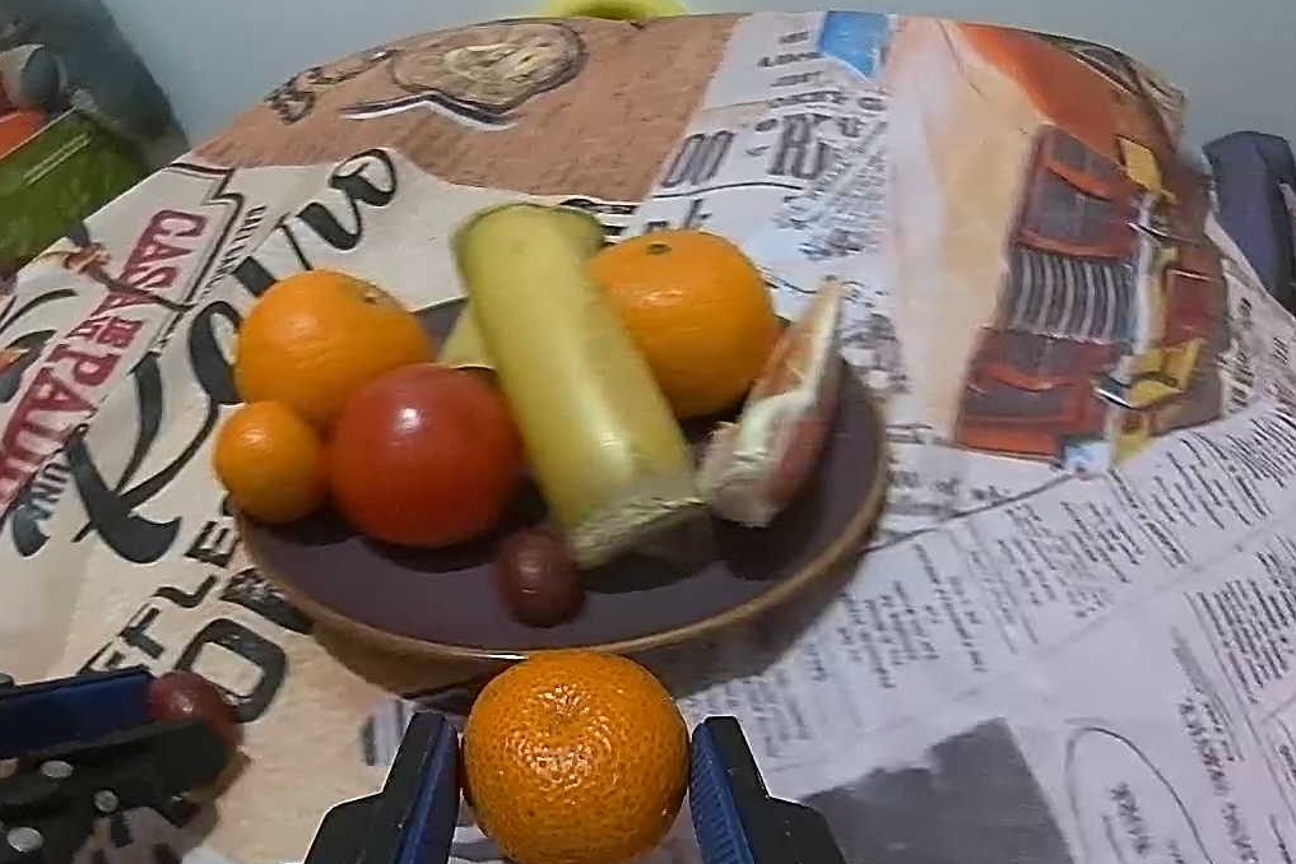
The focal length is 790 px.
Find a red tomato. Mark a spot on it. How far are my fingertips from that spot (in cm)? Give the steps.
Where the fingertips would meet: at (574, 767), depth ≈ 12.9 cm
Red tomato: at (423, 450), depth ≈ 18.6 cm
Ahead = object depth − fingertip depth = 18.6 − 12.9 = 5.7 cm
Right of the fingertips ≈ -3.6 cm
Down from the fingertips ≈ -6.0 cm
Total distance = √(ahead² + right² + down²) = √(5.7² + (-3.6)² + (-6.0)²) = 9.0 cm
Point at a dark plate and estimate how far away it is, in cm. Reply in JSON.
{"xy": [402, 599], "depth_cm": 18.8}
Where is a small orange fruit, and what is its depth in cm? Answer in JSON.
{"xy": [572, 743], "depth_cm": 11.2}
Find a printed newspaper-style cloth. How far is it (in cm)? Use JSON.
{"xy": [1160, 658], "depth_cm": 15.3}
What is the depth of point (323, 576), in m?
0.190
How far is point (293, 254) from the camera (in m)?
0.340
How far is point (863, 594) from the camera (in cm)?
18.6
